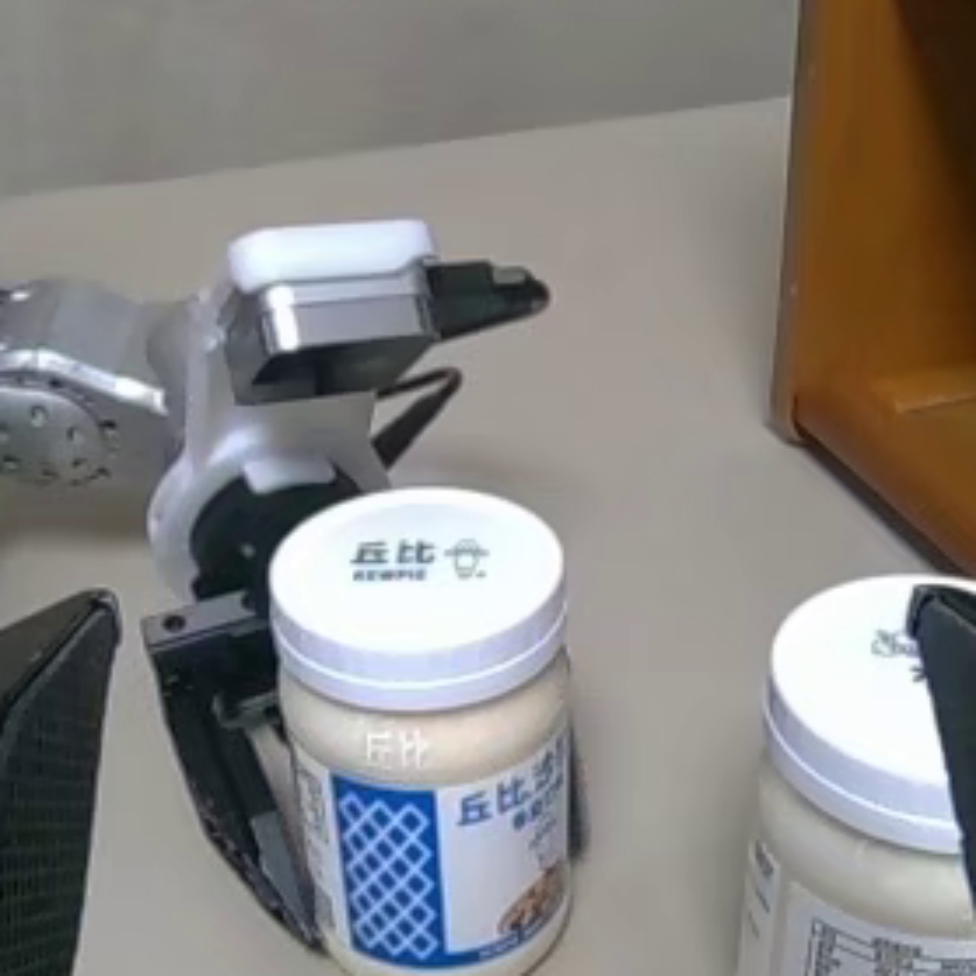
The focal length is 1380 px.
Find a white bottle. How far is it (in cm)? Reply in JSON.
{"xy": [411, 596], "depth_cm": 24.2}
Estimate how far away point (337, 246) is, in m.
0.289
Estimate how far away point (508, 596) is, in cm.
24.0
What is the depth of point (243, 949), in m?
0.286
